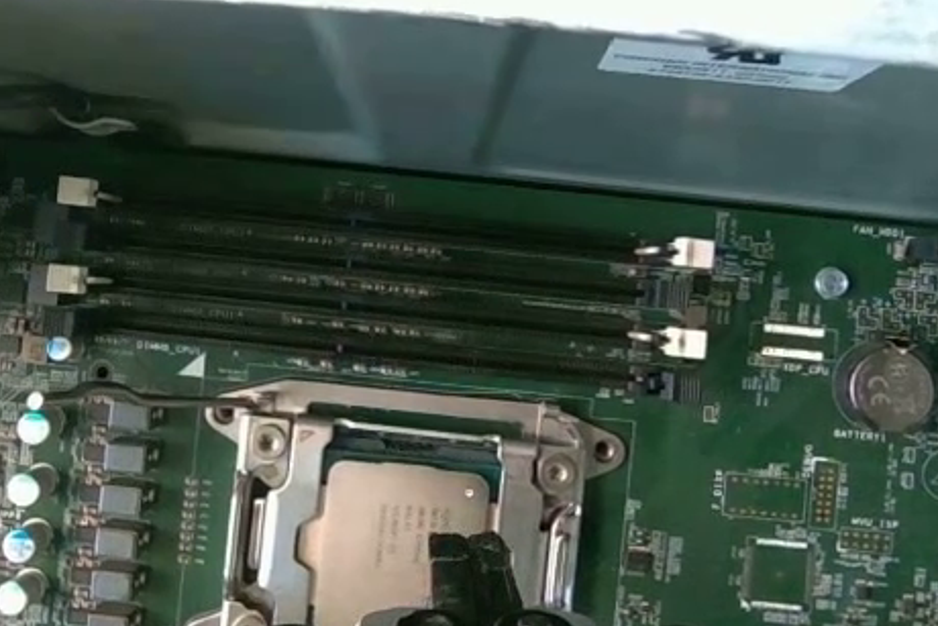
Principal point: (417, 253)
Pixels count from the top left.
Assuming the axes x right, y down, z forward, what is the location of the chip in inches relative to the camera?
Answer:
(-0.3, 2.4, 7.4)
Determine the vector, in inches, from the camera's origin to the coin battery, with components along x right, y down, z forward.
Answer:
(4.3, 1.3, 7.5)
